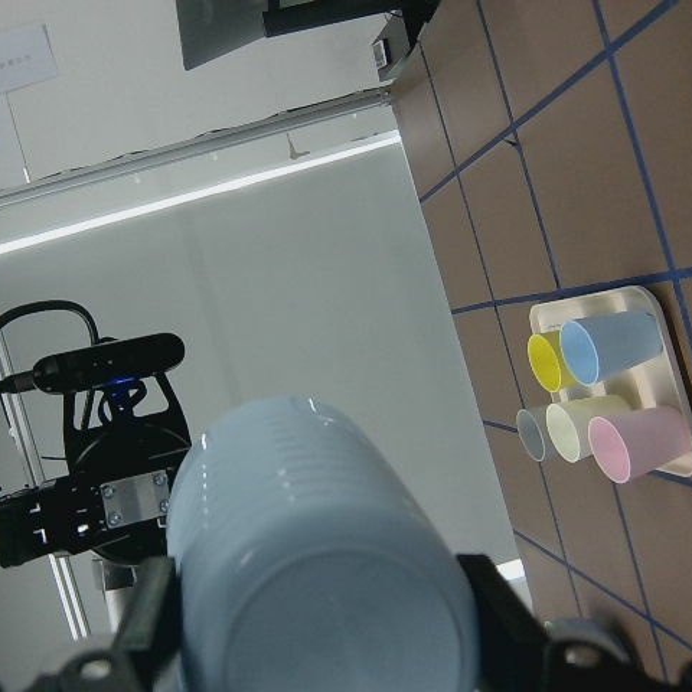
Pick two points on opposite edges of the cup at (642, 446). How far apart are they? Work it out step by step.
True size ~ 6.3 cm
Edges: (629, 412), (651, 468)
Apparent size = sqrt((651 - 629)**2 + (468 - 412)**2) = 60 px
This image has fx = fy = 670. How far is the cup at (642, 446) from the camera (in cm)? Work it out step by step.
Depth = focal length * true size / apparent size = 670 * 6.3 / 60 = 70.3 cm
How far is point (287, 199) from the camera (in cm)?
248.6
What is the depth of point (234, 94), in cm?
249.8
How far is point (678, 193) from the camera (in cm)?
64.3
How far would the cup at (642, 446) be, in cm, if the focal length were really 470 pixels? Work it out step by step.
Depth = focal length * true size / apparent size = 470 * 6.3 / 60 = 49.4 cm
